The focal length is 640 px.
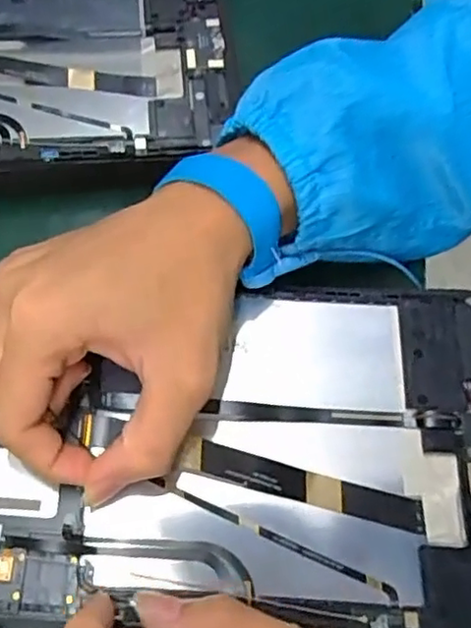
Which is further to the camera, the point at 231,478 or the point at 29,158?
the point at 29,158

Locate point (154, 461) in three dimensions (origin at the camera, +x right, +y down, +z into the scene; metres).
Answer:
(-0.031, 0.057, 0.243)

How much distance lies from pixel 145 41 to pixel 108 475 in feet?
0.827

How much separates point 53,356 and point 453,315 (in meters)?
0.187

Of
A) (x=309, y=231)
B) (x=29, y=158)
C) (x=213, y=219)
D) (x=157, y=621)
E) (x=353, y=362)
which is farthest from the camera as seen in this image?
(x=353, y=362)

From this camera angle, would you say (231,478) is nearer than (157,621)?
No

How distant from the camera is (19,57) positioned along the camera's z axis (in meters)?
0.357

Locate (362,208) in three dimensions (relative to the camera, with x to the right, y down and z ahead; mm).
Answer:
(56, -47, 299)

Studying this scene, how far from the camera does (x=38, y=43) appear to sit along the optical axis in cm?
36.2

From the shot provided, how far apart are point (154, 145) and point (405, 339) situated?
0.527 feet

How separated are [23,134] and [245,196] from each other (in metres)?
0.138

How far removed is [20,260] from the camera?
0.248 meters

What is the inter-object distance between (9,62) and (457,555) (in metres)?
0.333

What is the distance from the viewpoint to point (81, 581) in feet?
0.818

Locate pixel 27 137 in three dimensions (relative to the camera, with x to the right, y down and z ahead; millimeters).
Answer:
(-111, -94, 333)

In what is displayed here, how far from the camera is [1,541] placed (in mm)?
252

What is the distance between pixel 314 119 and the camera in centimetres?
28.5

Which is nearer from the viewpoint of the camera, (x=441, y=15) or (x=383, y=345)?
(x=441, y=15)

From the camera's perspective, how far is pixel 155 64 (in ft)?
1.197

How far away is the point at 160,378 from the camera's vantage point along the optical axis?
242 millimetres

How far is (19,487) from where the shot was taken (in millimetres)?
264

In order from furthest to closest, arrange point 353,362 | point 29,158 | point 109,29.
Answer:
point 353,362, point 109,29, point 29,158

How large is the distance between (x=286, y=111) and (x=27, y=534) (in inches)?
8.41
